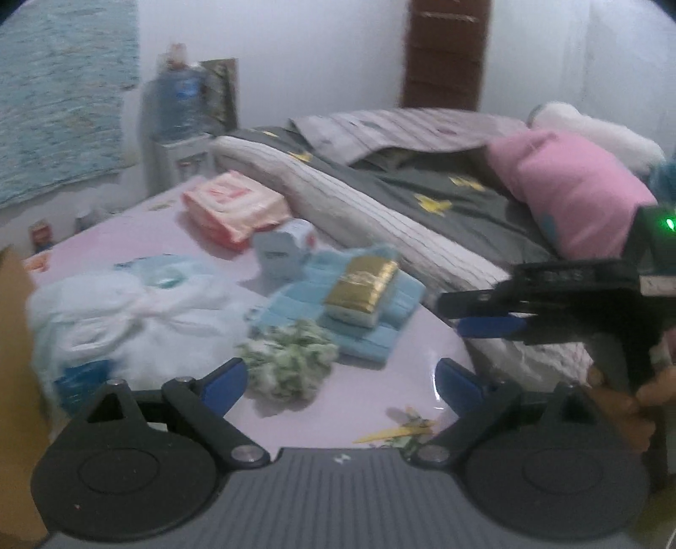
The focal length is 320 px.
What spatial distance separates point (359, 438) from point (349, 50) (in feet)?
8.781

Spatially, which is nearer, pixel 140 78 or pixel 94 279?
pixel 94 279

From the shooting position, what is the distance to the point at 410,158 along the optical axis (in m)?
0.619

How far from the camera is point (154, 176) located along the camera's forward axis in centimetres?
158.8

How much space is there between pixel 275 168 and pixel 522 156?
0.454m

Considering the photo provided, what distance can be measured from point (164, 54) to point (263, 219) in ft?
5.091

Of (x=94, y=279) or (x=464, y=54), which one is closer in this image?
(x=94, y=279)

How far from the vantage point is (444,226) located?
408mm

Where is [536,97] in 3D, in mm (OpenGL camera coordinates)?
(1509, 1476, -1767)

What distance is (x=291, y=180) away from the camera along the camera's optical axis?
463mm

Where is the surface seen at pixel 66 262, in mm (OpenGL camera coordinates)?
(-482, 46, -405)

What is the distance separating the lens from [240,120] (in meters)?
1.769

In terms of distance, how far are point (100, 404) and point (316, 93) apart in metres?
2.469

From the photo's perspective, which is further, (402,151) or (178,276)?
(402,151)

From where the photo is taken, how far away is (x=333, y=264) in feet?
1.217

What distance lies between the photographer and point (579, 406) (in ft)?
0.231

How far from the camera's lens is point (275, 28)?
5.030 ft
